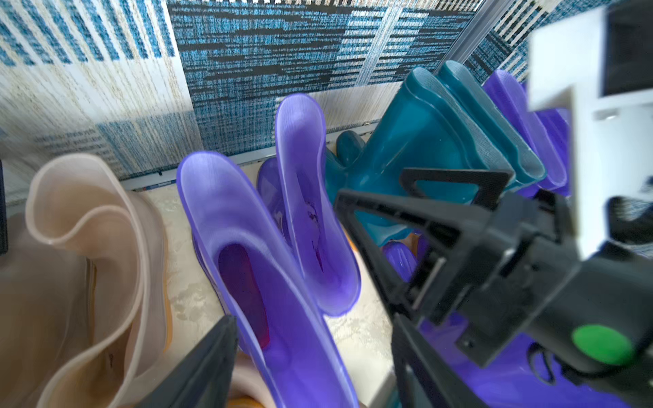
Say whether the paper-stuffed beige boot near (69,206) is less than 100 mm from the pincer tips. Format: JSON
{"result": false}
